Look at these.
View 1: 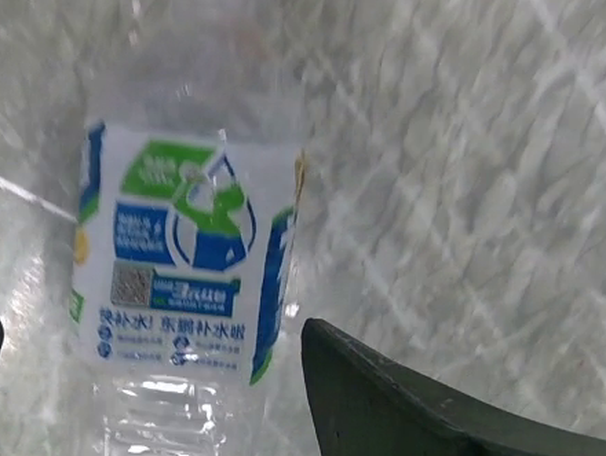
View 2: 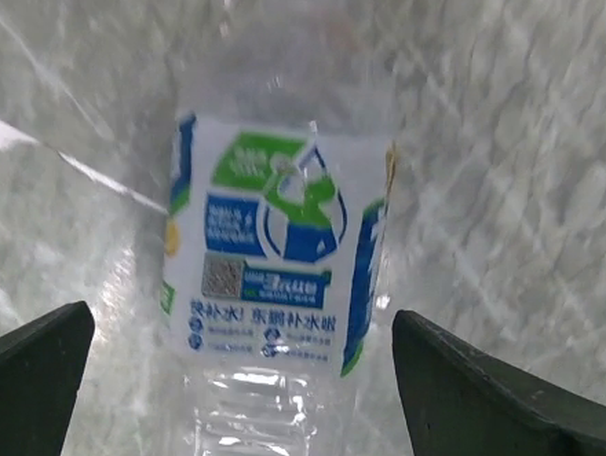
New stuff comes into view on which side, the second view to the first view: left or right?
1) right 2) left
1)
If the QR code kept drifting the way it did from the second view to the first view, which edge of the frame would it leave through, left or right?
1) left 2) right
1)
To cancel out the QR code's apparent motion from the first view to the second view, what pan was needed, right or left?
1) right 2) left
1)
